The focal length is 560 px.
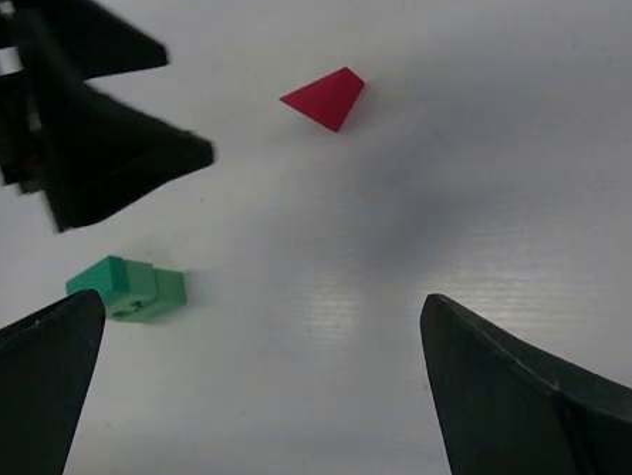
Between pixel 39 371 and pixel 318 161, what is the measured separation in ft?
1.042

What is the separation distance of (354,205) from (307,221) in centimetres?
4.0

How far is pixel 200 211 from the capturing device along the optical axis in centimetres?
47.1

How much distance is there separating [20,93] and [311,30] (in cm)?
26.8

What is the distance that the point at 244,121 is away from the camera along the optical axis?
458 millimetres

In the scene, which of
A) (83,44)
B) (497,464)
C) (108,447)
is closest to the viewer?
(497,464)

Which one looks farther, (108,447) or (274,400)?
(108,447)

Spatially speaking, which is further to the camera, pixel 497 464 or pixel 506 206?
pixel 506 206

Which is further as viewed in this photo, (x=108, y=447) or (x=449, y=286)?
(x=108, y=447)

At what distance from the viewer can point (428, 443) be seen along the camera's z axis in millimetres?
334

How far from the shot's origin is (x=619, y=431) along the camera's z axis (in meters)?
0.064

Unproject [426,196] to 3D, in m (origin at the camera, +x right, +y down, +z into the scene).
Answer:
(0.070, -0.026, 0.359)

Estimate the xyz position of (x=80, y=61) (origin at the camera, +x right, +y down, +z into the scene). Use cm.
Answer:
(-13.1, -9.8, 30.1)

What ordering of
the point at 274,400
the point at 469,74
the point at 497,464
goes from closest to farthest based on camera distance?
the point at 497,464
the point at 469,74
the point at 274,400

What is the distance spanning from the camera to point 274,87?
0.445m

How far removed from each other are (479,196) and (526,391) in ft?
0.872

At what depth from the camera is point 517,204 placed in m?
0.327

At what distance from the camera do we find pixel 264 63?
455 mm

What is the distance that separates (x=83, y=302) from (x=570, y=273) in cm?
25.8

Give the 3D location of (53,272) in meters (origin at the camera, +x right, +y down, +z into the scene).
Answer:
(-0.283, 0.038, 0.583)

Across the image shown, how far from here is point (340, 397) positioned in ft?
1.216

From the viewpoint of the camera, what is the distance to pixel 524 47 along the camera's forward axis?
0.338 meters

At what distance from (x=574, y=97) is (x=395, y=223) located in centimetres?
12.6
